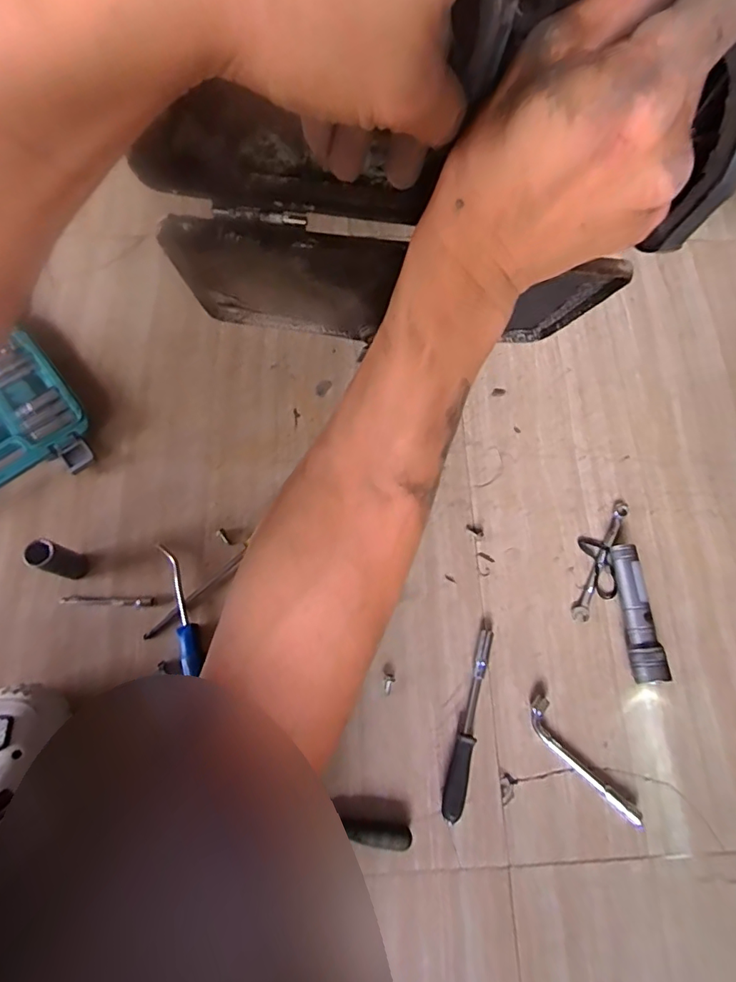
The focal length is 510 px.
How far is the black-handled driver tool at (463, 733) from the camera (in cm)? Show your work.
Opposite edges: (484, 616), (448, 823)
Actual size parallel to the image plane: about 22.1 cm
Apparent size = sqrt((484 - 448)^2 + (823 - 616)^2) = 210 px
Depth = focal length * actual size / apparent size = 510 * 22.1 / 210 = 53.7 cm
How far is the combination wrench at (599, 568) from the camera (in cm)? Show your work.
Opposite edges: (622, 500), (576, 621)
Actual size parallel to the image plane: about 15.3 cm
Apparent size = sqrt((622 - 576)^2 + (621 - 500)^2) = 129 px
Depth = focal length * actual size / apparent size = 510 * 15.3 / 129 = 60.5 cm
